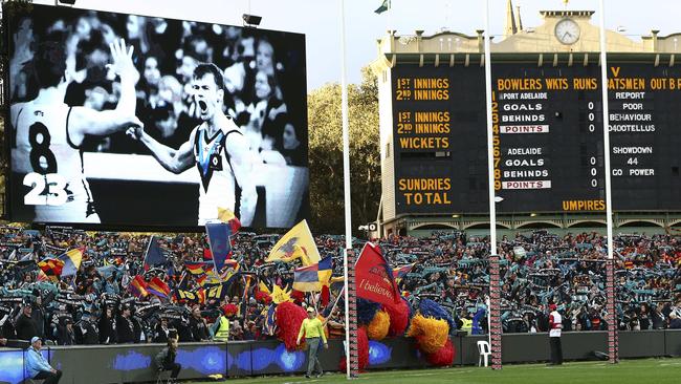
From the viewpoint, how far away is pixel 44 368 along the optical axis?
28.2 meters

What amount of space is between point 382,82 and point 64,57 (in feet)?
52.8

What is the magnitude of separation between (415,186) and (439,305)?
1878 cm

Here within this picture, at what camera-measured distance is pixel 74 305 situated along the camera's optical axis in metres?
34.2

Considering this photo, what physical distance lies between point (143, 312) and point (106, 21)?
727 inches

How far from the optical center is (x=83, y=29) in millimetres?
50000

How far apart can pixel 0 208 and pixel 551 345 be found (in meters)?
31.4

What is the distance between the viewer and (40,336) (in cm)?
3095

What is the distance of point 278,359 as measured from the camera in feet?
118

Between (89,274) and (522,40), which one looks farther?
(522,40)

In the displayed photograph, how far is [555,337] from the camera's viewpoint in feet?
124

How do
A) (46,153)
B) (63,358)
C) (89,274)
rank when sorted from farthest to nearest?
1. (46,153)
2. (89,274)
3. (63,358)

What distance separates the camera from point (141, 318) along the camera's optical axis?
35062 millimetres

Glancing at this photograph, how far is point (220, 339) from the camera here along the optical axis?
117 feet

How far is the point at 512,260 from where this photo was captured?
55.5 meters

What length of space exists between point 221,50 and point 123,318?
21548 mm

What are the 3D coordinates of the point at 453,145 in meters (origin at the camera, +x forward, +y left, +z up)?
(58.50, -4.61, 1.91)

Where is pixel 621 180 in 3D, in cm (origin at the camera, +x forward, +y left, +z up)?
(5991, -1180, 46)

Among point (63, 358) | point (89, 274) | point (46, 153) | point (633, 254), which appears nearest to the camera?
point (63, 358)

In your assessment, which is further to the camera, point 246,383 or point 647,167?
point 647,167

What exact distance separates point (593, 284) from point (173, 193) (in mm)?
15546

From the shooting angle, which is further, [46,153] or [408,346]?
[46,153]

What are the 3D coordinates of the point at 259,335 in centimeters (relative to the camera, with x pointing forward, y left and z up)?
(3638, 207, -364)
